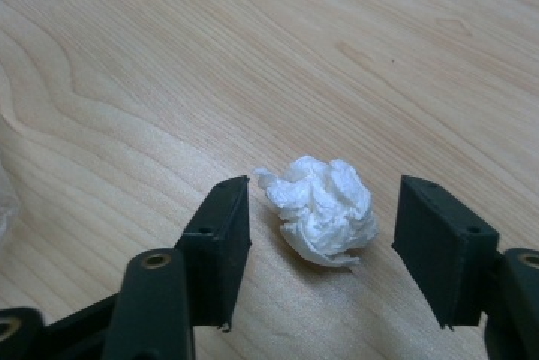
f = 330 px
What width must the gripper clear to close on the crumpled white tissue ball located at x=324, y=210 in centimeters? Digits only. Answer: 2.9
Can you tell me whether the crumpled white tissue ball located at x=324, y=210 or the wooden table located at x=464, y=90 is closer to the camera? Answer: crumpled white tissue ball
